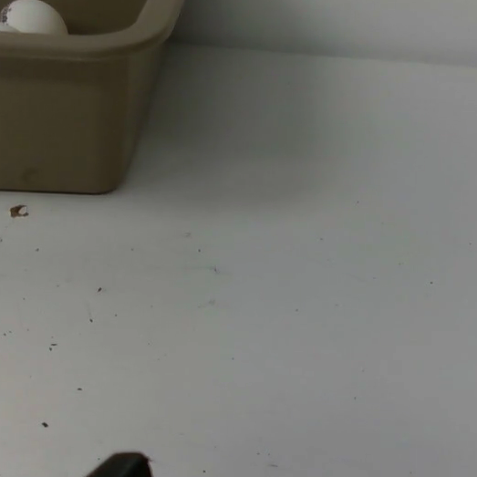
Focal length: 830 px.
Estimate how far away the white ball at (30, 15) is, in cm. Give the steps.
True size ≈ 3.4 cm
Endpoints: (0, 14), (61, 17)
Apparent size = √((61 − 0)² + (17 − 14)²) = 61 px
Depth = focal length × true size / apparent size = 830 × 3.4 / 61 = 46.3 cm
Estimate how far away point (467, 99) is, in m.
0.531
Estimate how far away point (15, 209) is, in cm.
39.6
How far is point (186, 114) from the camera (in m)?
0.483
